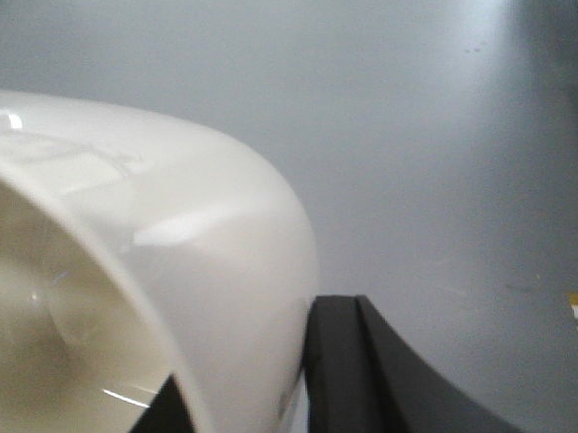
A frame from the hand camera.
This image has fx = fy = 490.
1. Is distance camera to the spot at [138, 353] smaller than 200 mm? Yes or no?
yes
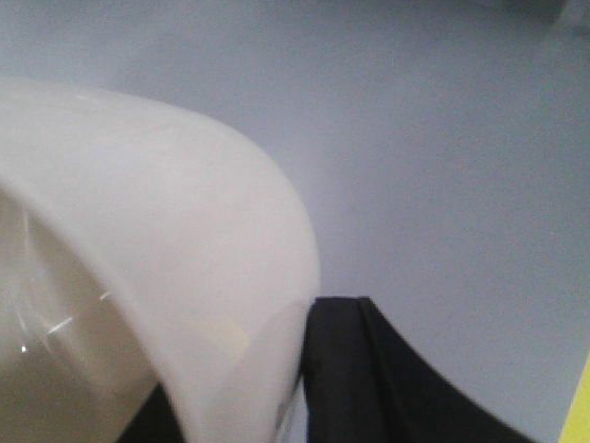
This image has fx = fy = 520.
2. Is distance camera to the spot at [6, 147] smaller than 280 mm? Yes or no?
yes
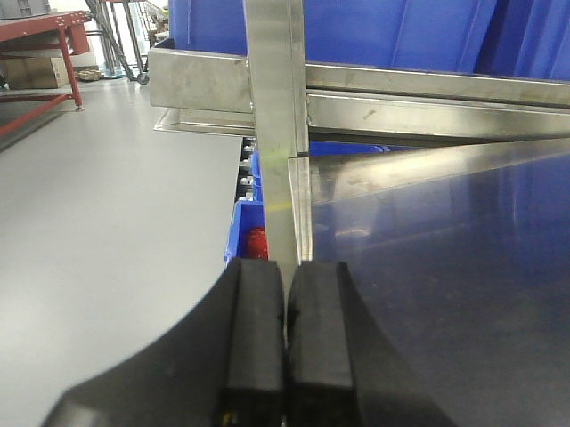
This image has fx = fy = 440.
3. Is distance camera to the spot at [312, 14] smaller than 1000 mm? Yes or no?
yes
